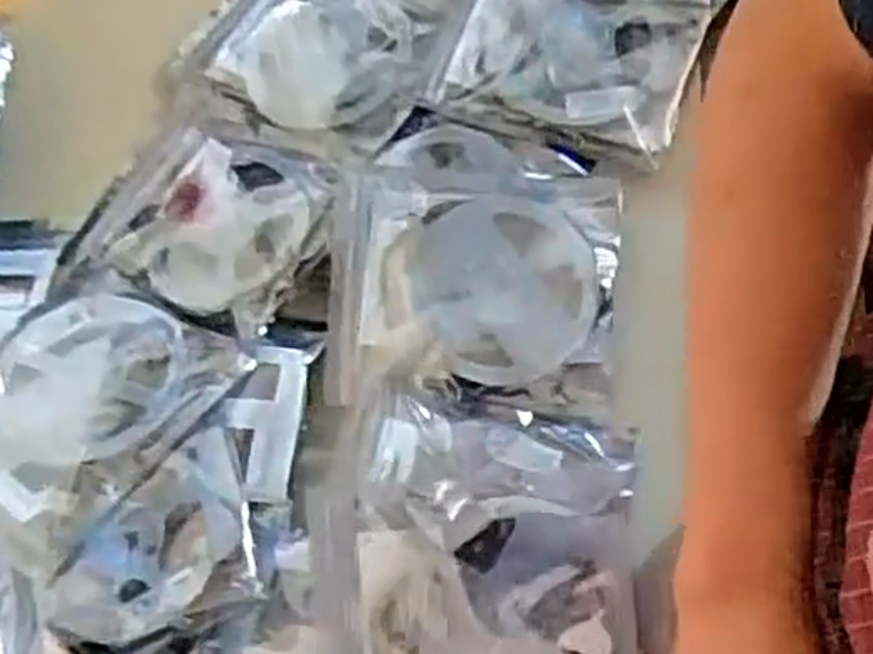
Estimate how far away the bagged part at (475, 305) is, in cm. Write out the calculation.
Edges: (332, 289), (615, 289)
Physical size ≈ 14.7 cm
Size in the image = 615 − 332 = 283 px
Focal length ≈ 1050 px
Distance from the camera = focal length × physical size / size in the image = 1050 × 14.7 / 283 = 54.5 cm
